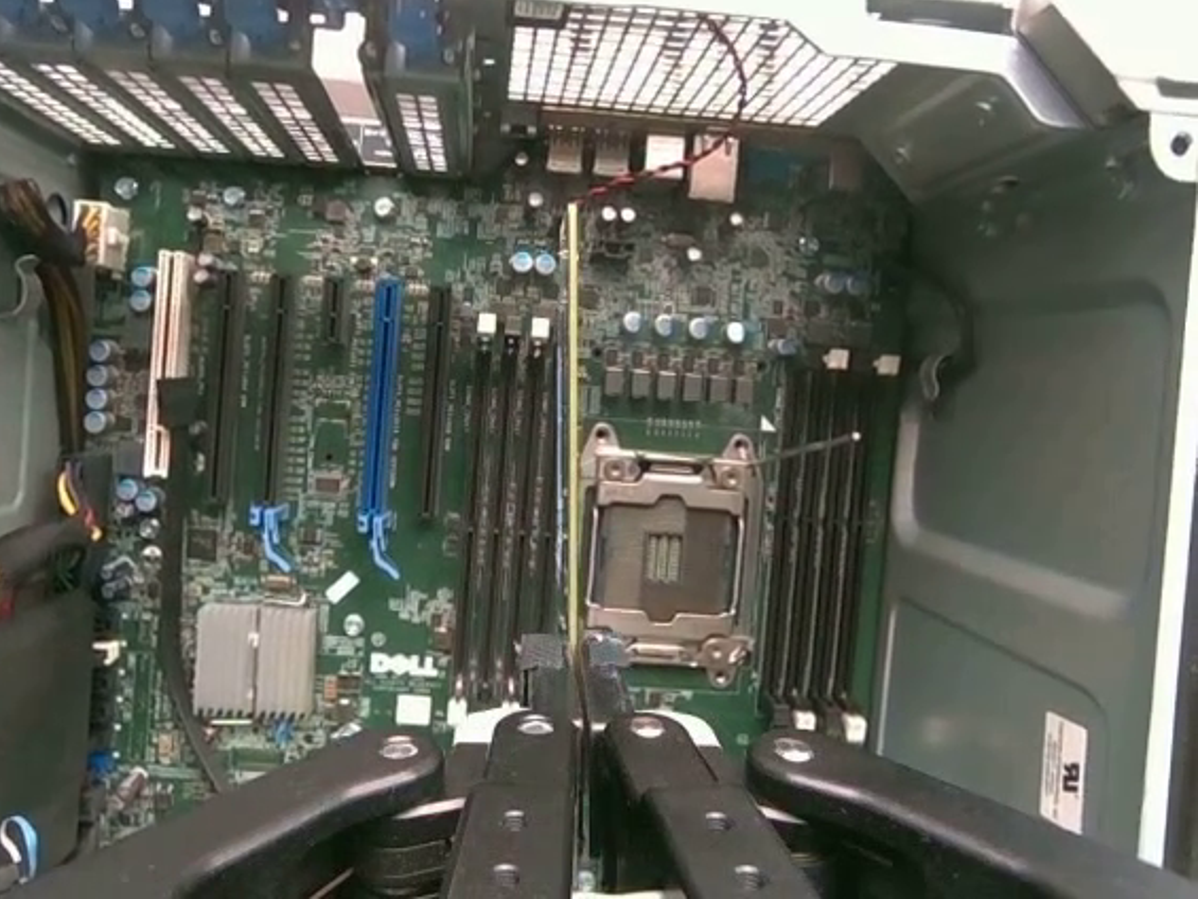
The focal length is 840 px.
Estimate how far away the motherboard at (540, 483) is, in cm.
33.3
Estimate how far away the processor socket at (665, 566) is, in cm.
33.6
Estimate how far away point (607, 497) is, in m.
0.330
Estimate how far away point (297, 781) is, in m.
0.092
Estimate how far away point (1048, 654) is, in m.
0.246
